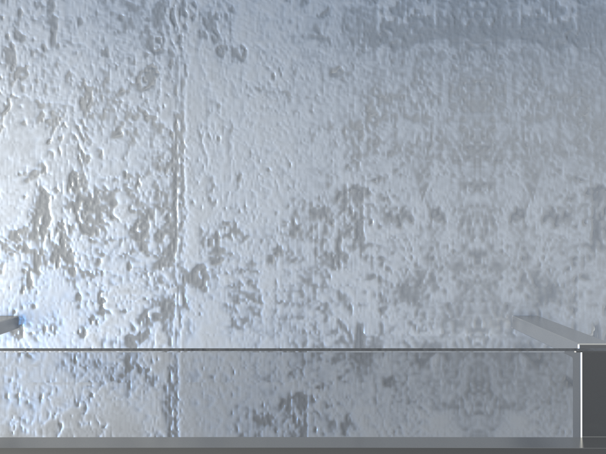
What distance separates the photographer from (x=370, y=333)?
637mm

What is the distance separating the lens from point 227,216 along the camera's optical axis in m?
0.64

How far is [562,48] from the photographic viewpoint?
64 centimetres

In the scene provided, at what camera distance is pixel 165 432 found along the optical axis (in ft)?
1.47

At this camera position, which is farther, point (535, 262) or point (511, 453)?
point (535, 262)

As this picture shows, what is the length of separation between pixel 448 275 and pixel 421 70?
9.9 inches

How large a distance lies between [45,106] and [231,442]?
1.50 ft

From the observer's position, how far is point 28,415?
0.45 metres

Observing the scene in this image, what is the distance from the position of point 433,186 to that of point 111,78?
41 cm

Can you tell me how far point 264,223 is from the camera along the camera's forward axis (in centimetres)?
64

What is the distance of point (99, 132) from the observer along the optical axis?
0.64 m

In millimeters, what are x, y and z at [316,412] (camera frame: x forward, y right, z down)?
(447, 12, 158)

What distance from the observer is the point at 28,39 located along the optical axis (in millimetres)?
637

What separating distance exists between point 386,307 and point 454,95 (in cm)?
27

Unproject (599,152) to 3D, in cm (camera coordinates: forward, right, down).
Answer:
(64, 36, -9)

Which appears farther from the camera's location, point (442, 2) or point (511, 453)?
point (442, 2)

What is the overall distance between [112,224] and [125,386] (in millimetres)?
249

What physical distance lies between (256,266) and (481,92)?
0.35 m

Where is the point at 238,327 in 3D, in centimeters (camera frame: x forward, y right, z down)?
(64, -8, 12)

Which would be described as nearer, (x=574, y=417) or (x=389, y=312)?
(x=574, y=417)

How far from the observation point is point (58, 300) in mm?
637
